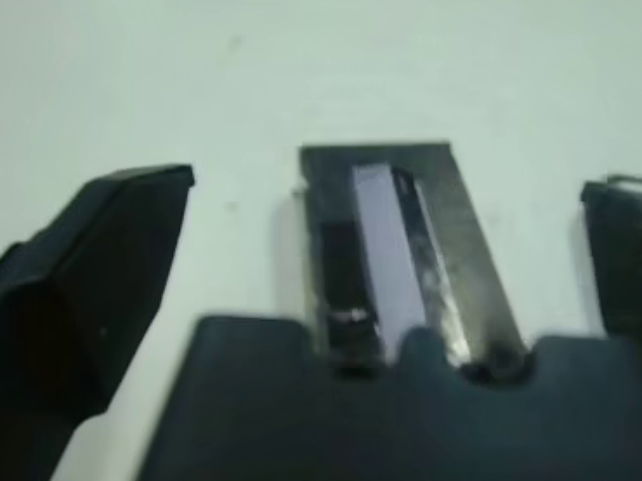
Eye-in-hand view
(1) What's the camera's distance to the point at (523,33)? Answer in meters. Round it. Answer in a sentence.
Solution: From where the picture was taken, the point at (523,33) is about 0.27 m away.
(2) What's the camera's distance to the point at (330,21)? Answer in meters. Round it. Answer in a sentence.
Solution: From where the picture was taken, the point at (330,21) is about 0.26 m away.
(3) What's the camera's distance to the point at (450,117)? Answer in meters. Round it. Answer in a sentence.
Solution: From where the picture was taken, the point at (450,117) is about 0.22 m away.
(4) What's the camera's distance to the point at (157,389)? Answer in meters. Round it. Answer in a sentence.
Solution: From where the picture was taken, the point at (157,389) is about 0.15 m away.
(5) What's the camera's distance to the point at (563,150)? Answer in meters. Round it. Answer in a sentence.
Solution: From where the picture was taken, the point at (563,150) is about 0.21 m away.
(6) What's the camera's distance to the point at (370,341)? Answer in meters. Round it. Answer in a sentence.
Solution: From where the picture was taken, the point at (370,341) is about 0.13 m away.
